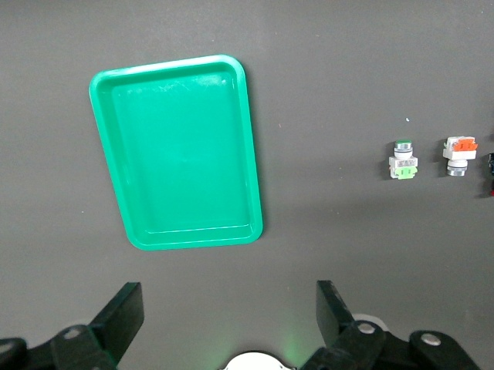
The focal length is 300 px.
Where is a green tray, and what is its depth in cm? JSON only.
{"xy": [174, 119], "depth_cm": 52.6}
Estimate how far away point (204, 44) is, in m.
0.486
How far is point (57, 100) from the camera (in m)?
0.531
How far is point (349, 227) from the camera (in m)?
0.568
